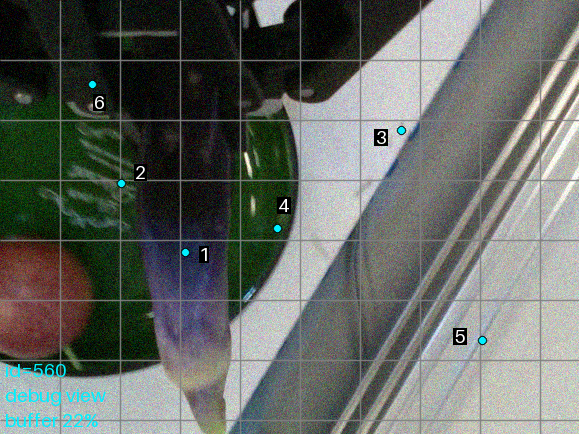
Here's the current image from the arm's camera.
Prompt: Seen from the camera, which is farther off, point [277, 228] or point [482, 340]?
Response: point [482, 340]

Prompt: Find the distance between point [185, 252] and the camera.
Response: 0.16 meters

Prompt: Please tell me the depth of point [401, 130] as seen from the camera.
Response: 0.41 meters

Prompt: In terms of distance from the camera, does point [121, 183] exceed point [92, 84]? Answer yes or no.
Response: yes

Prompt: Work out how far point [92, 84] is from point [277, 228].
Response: 0.25 meters

